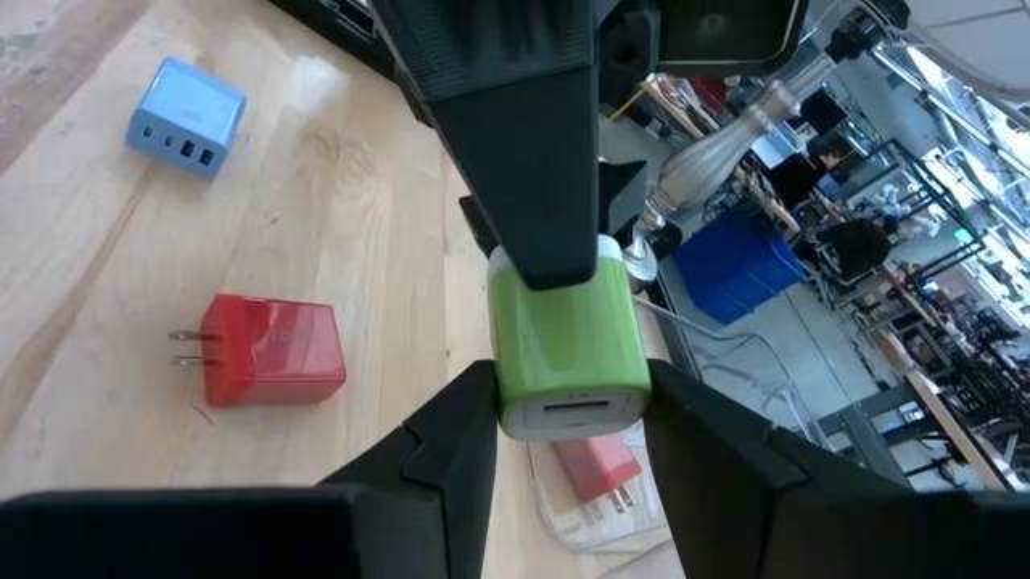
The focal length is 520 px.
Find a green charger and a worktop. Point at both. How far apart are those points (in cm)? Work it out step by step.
Green charger: at (565, 346), depth ≈ 9.1 cm
Worktop: at (97, 274), depth ≈ 22.3 cm
Offset across the image ≈ 19.1 cm
Depth offset = 22.3 - 9.1 = 13.2 cm
Straight-line distance = sqrt(offset across the image^2 + depth offset^2) = sqrt(19.1^2 + 13.2^2) = 23.2 cm
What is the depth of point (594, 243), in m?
0.086
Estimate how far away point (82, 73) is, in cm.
27.5
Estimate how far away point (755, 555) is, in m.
0.063
